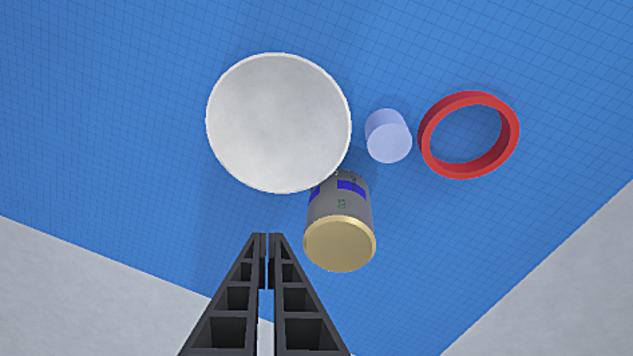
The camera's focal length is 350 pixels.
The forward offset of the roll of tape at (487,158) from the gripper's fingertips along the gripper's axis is 0.244 m.
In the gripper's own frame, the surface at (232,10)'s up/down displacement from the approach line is 0.078 m up.
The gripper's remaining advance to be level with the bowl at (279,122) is 0.290 m.
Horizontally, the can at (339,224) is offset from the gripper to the right.
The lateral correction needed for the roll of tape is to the right.
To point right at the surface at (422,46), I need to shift 0.152 m to the right and 0.047 m up.
